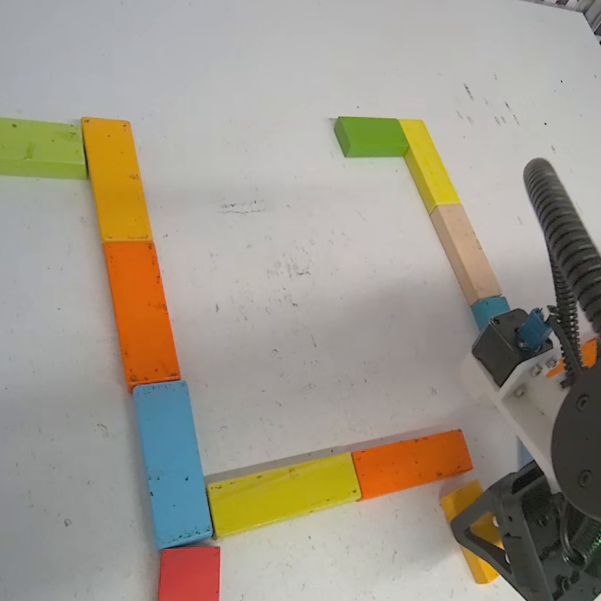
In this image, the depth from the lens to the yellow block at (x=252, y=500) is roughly 29.2 cm.
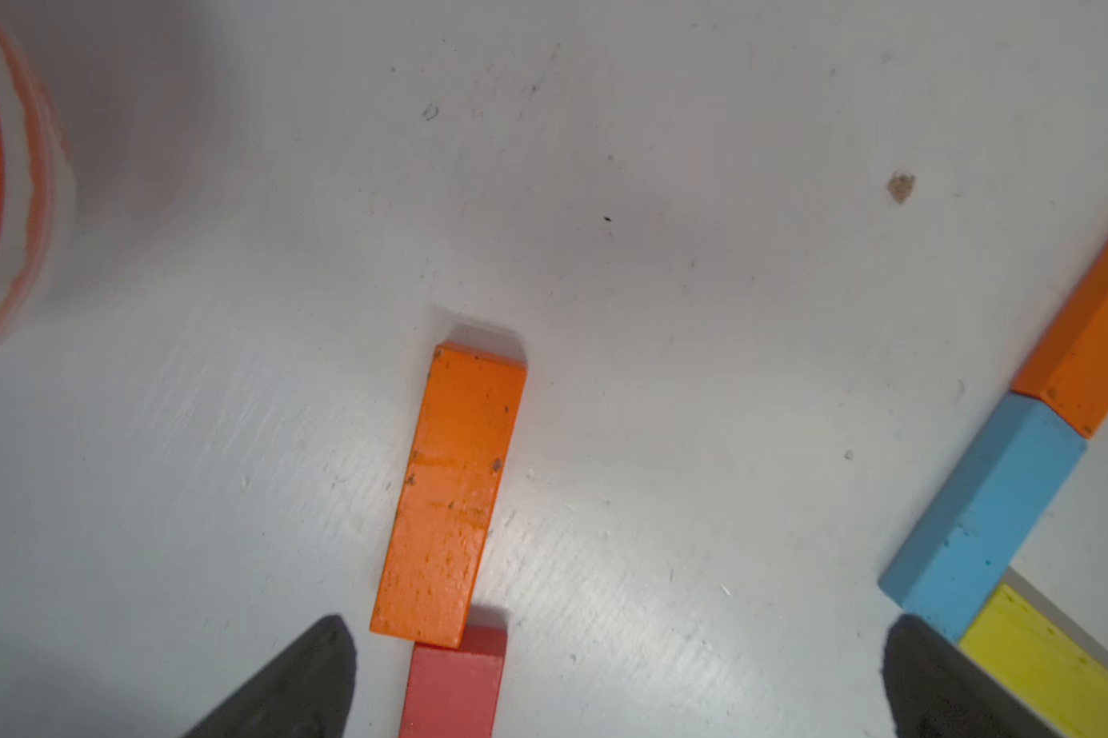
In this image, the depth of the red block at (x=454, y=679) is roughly 18.0 cm.
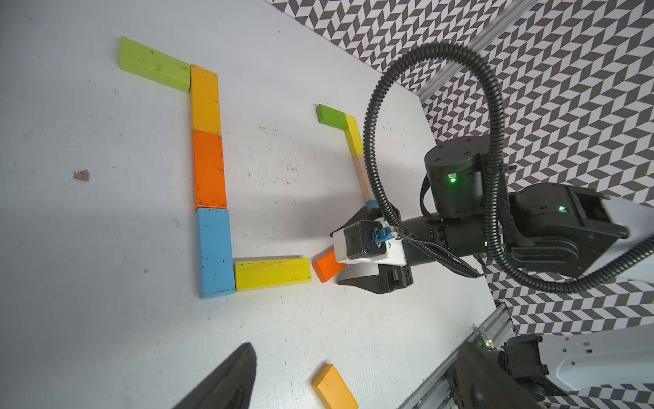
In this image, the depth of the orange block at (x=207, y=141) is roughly 26.4 cm.
